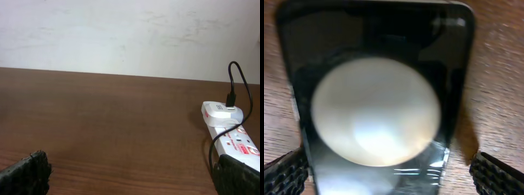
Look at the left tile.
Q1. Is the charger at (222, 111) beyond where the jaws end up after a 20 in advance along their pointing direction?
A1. no

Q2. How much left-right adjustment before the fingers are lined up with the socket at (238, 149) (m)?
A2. Looks like 0.178 m to the right.

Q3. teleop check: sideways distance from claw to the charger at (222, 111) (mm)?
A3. I'd say 171 mm to the right.

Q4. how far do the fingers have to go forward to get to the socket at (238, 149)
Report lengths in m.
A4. Approximately 0.164 m.

